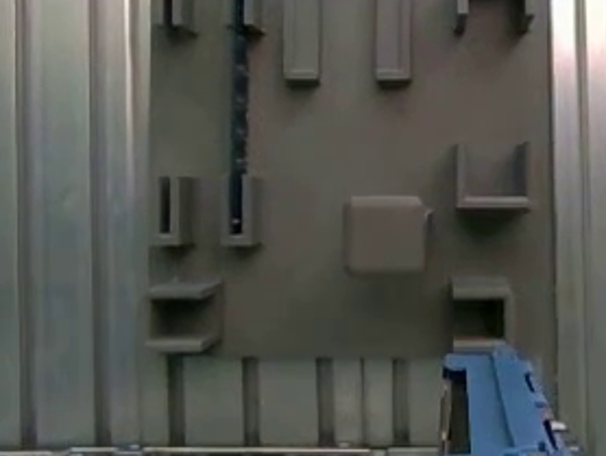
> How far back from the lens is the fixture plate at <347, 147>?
Somewhere near 44.7 centimetres.
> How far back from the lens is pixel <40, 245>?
Somewhere near 48.4 centimetres.
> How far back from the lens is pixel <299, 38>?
Somewhere near 44.3 centimetres.
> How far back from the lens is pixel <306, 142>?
Somewhere near 45.0 centimetres.
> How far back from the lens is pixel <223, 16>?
Somewhere near 45.0 centimetres.
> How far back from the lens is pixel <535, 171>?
Somewhere near 43.6 centimetres.
